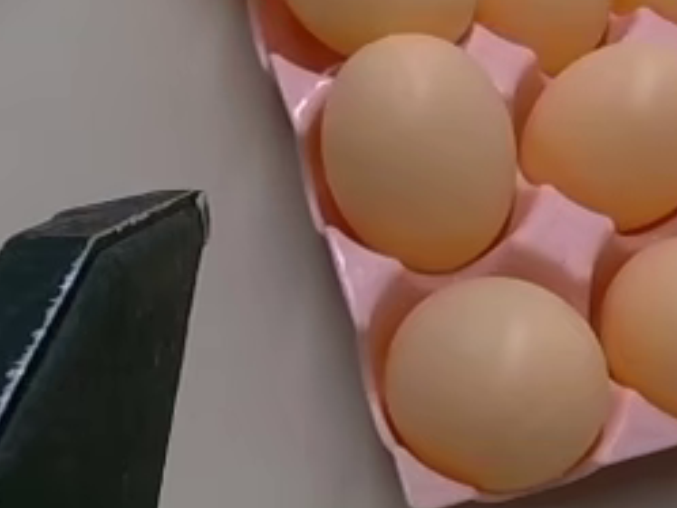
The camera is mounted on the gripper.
Measured across, the egg at [493, 370] comes to 4.0 cm.
The distance from the camera to the egg at [493, 370] comes out to 18.8 cm.
